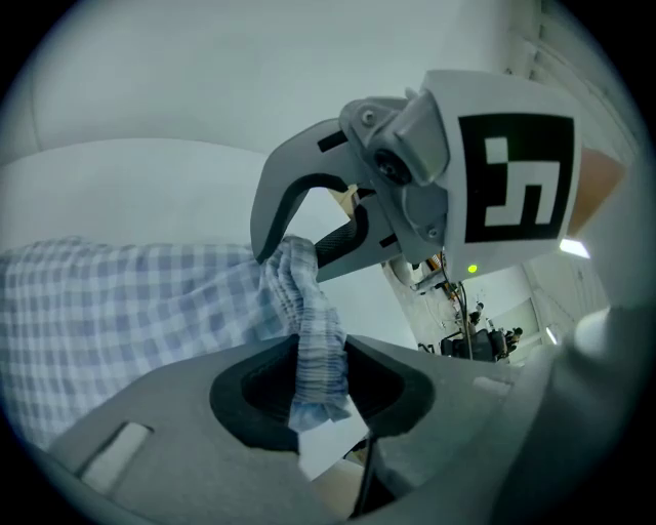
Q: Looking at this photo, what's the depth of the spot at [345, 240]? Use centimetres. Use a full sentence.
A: The spot at [345, 240] has a depth from the camera of 11.8 centimetres.
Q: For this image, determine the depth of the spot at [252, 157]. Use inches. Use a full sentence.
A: Looking through the camera, the spot at [252, 157] is about 12.3 inches away.
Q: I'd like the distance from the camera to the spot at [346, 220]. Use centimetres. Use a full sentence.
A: The distance between the lens and the spot at [346, 220] is 37.4 centimetres.
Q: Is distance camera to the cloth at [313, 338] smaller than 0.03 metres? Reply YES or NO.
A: NO
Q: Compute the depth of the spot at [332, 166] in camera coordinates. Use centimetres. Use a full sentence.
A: Seen from the camera, the spot at [332, 166] lies at a depth of 8.9 centimetres.
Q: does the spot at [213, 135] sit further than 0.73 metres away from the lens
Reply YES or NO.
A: NO
